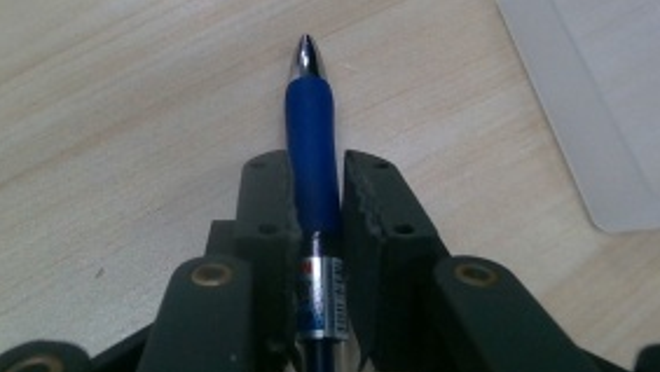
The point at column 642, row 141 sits 13.9 cm from the camera.
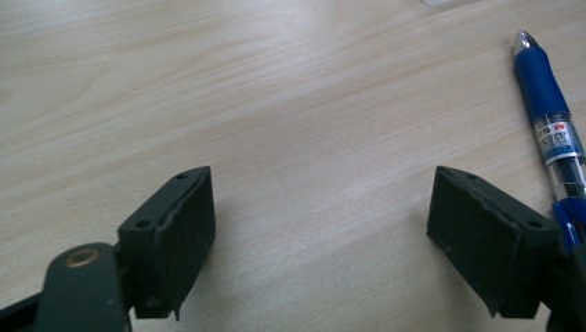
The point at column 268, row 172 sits 11.5 cm from the camera.
